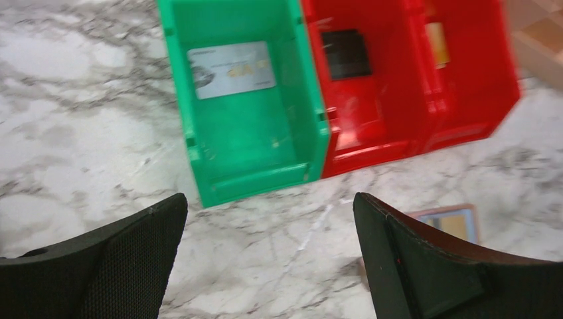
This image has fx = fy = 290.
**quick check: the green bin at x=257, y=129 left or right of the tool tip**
left

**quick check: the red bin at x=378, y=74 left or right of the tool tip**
right

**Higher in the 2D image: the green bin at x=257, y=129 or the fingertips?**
The green bin at x=257, y=129.

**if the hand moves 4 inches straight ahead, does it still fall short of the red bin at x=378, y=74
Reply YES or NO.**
YES.

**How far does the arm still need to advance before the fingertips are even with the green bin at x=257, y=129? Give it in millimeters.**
150

